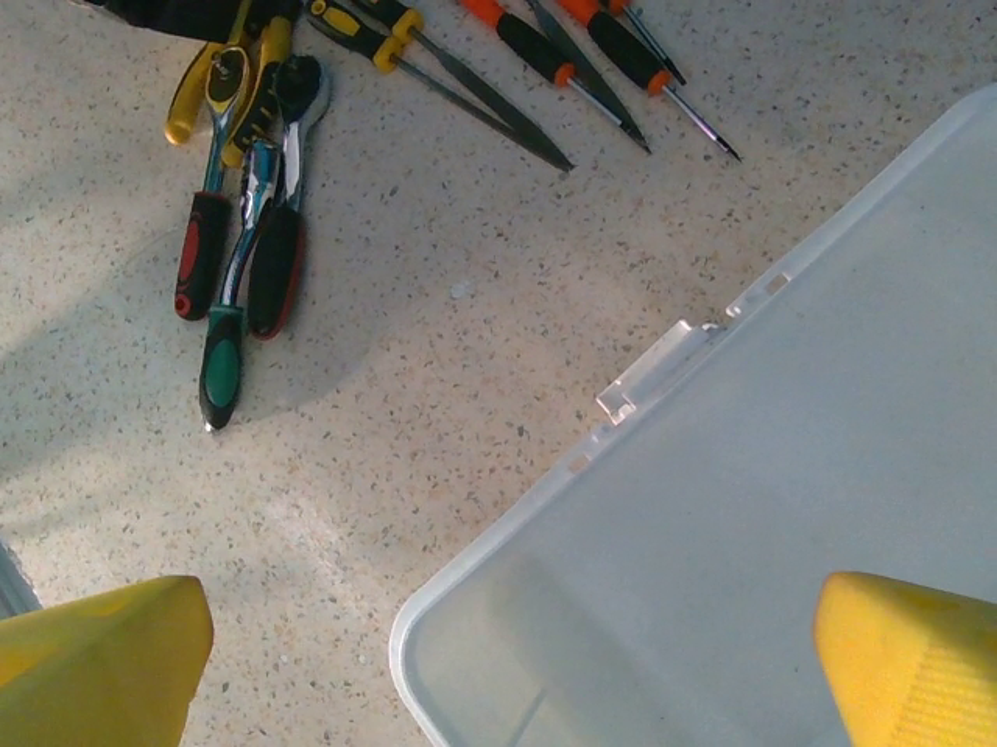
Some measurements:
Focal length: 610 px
### does the gripper's pointing line pass within 5 cm of the lid
(Y/N)
N

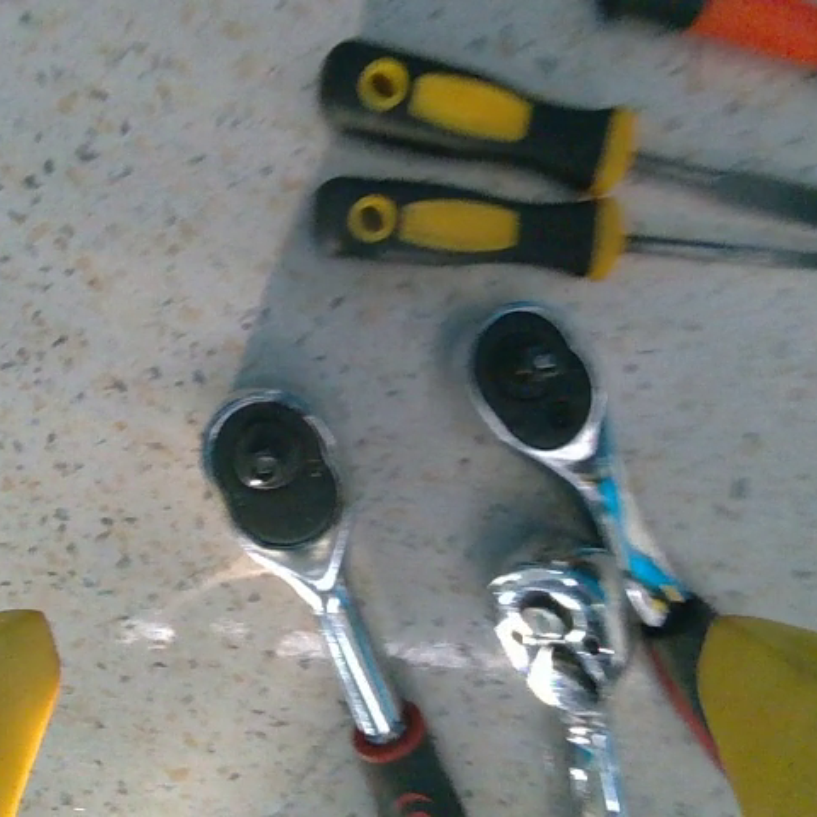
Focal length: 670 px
### does the gripper's pointing line pass within 3.1 cm of the black-and-yellow screwdriver handle seen at (383, 92)
(Y/N)
N

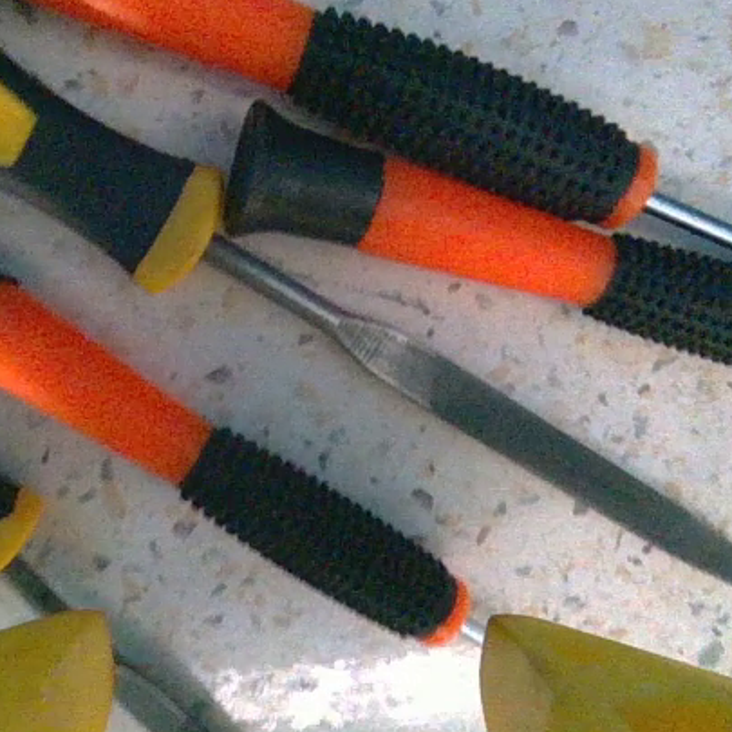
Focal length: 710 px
### does the gripper's pointing line pass within 2 cm of the metal blade seen at (416, 371)
(Y/N)
N

